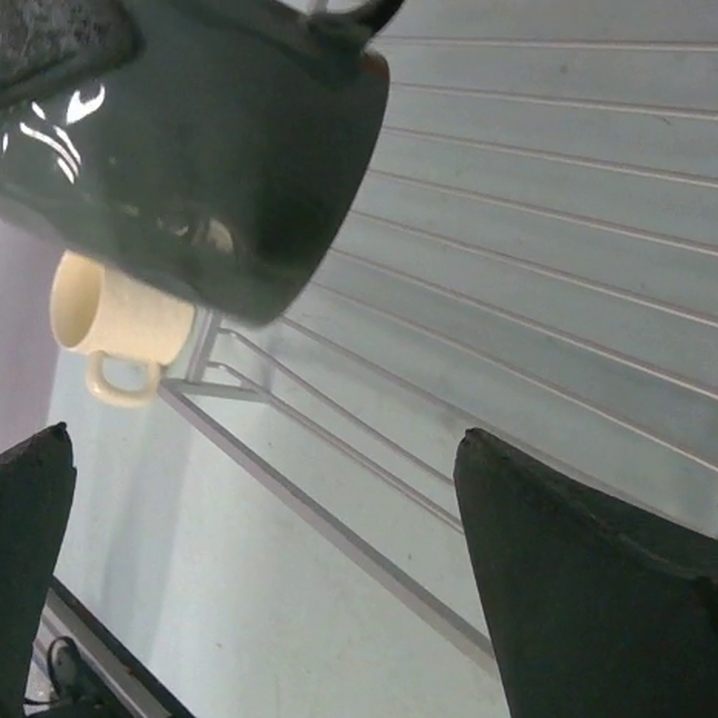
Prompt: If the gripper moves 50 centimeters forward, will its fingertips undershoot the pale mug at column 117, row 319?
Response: No.

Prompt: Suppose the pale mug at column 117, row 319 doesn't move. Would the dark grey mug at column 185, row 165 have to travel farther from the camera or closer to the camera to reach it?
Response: farther

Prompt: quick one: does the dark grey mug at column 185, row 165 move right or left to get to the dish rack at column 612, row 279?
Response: right

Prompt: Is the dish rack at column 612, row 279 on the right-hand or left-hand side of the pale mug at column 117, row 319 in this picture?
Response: right

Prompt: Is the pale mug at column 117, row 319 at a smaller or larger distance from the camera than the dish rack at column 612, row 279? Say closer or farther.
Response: farther

